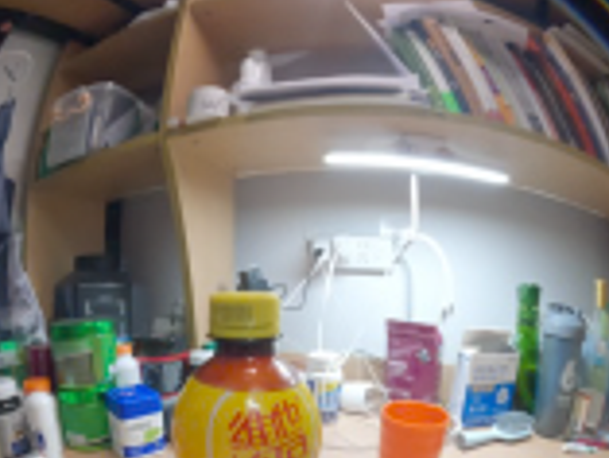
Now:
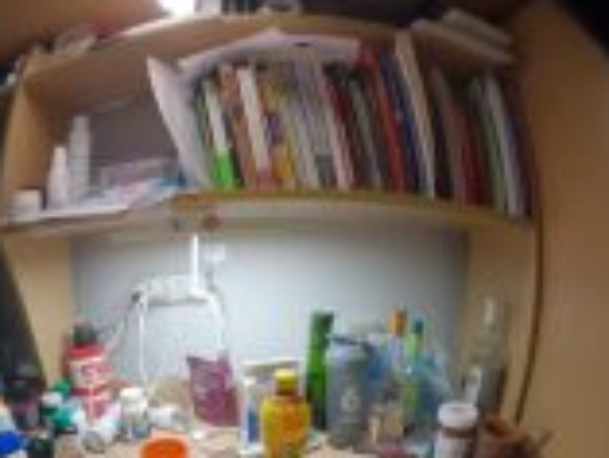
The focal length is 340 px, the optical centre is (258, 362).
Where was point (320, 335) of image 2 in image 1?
[528, 308]
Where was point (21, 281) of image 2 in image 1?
[184, 200]
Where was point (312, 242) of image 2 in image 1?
[496, 219]
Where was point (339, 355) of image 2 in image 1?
[562, 323]
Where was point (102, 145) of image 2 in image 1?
hidden
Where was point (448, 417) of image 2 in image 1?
out of view
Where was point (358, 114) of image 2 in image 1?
[544, 89]
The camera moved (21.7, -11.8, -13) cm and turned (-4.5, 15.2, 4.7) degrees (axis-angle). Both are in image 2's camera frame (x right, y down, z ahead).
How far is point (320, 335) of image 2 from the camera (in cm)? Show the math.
In image 1: (528, 308)
Lens distortion: too large to triangulate
Depth by eye: about 67.5 cm
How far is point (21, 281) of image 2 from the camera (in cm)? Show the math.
In image 1: (184, 200)
Lens distortion: too large to triangulate
Depth by eye: about 54.9 cm
